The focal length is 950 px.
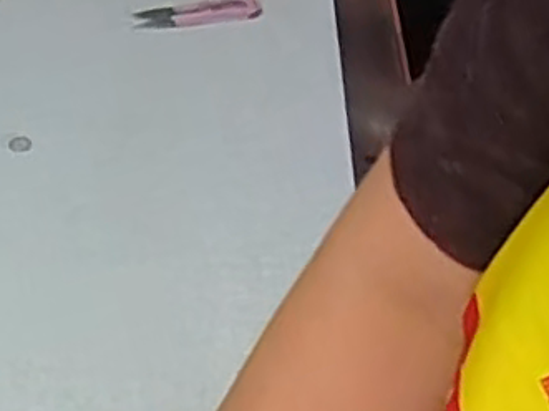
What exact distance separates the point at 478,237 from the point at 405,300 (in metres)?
0.043

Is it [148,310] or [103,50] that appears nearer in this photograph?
[148,310]

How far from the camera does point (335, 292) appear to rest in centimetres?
35.1

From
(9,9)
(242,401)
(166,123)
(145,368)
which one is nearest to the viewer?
(242,401)

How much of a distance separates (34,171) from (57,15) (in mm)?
170

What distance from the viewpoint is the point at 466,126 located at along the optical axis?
0.306 m

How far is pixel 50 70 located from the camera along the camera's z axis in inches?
28.59

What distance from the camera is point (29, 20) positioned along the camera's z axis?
0.772 meters

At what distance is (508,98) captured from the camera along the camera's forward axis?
11.49 inches

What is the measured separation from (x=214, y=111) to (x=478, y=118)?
423mm

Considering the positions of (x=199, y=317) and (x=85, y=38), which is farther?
(x=85, y=38)

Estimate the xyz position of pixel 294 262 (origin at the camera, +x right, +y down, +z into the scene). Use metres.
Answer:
(0.012, 0.036, 0.612)

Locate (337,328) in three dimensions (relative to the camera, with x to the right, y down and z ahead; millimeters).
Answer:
(22, 44, 345)

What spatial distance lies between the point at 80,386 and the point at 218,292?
10.4cm

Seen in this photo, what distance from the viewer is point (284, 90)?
720 mm

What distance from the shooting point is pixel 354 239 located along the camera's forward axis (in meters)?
0.362

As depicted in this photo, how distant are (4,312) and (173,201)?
13.5 cm

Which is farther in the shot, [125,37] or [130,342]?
[125,37]

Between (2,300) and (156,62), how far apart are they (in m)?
0.243

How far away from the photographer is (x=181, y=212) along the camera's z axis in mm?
638

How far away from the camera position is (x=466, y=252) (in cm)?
32.4

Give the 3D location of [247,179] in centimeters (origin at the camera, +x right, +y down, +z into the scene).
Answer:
(-1.8, -1.8, 66.1)

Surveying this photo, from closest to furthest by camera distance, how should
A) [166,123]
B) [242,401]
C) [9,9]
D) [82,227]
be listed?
[242,401] < [82,227] < [166,123] < [9,9]
